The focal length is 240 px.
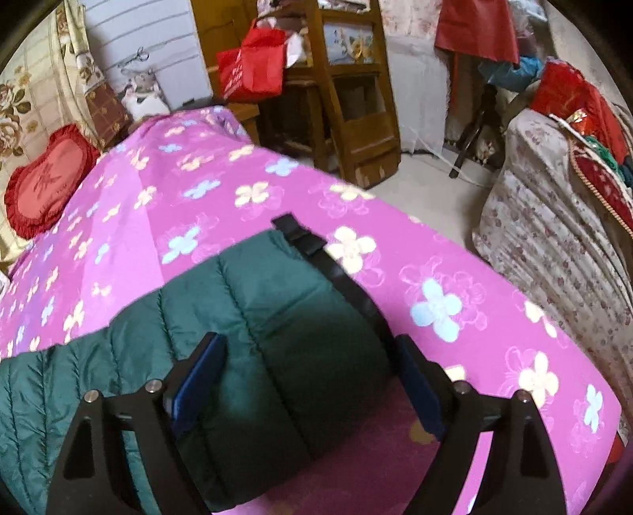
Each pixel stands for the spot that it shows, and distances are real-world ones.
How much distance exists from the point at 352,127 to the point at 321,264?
2.613ft

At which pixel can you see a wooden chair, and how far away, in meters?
[348,99], 0.770 meters

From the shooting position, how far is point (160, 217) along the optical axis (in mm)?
230

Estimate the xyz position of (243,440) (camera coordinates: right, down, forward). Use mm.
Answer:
(-26, 71, 81)

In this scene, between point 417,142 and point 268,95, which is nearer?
point 268,95

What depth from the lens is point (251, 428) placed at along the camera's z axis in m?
0.083

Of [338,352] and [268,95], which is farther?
[268,95]

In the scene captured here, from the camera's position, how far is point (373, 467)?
8.3cm

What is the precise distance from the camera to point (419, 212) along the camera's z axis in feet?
2.745

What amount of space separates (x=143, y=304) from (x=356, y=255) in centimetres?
14.8

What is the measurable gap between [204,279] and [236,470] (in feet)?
0.339

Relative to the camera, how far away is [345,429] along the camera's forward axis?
8.6 centimetres

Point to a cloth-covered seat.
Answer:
(554,222)

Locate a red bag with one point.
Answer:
(253, 67)

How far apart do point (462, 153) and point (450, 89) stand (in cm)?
34.8

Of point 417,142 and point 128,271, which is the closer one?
point 128,271

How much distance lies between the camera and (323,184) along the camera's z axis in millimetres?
224

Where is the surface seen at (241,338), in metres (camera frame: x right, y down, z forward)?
(-0.031, 0.032, 0.109)

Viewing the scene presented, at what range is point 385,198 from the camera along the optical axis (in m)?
0.905

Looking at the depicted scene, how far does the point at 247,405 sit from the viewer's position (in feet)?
0.293
